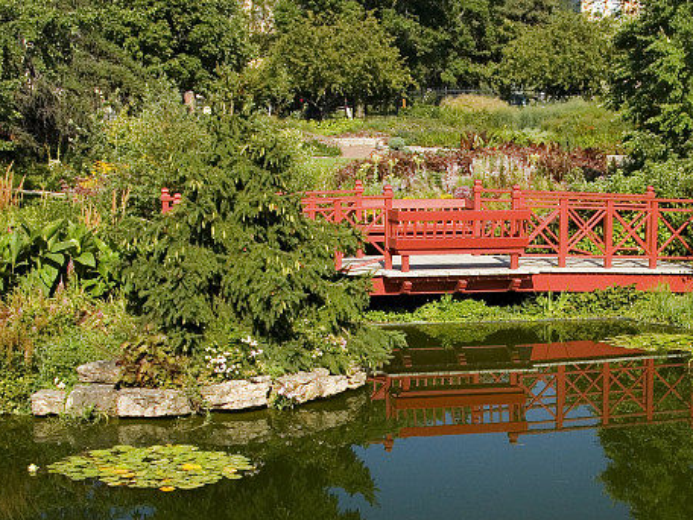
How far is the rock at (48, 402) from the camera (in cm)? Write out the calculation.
Edges: (30, 402), (66, 402)
Physical size ≈ 34.6 cm
Size in the image = 66 - 30 = 36 px
Focal length ≈ 1150 px
Distance = focal length × physical size / size in the image = 1150 × 34.6 / 36 = 1105.3 cm
